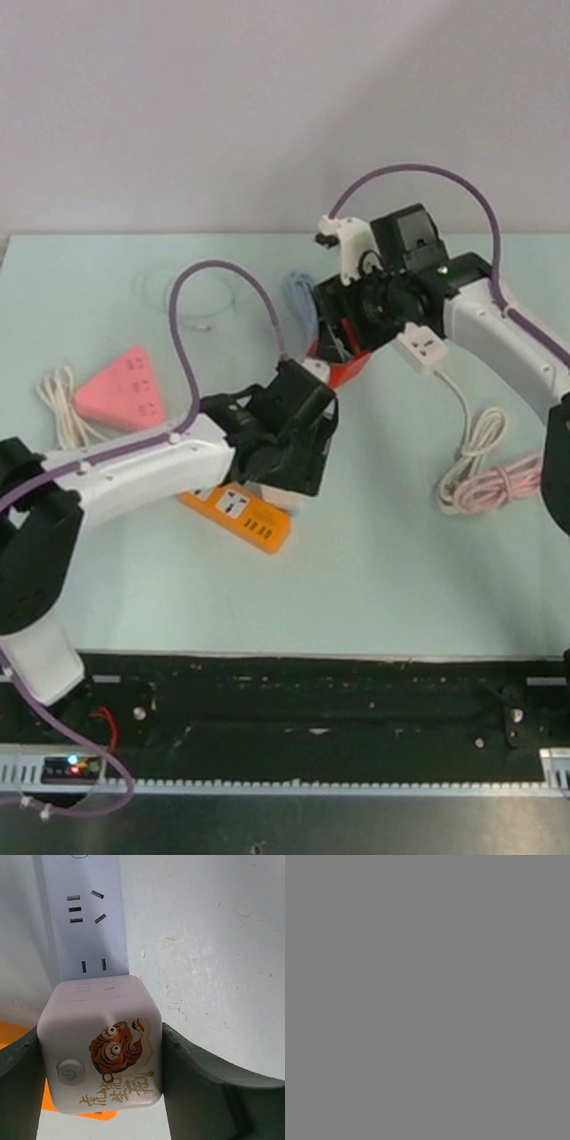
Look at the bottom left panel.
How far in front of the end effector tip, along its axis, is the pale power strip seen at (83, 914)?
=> 5.4 cm
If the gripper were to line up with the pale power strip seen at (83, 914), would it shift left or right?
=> left
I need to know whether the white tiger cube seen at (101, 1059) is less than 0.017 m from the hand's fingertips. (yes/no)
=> no
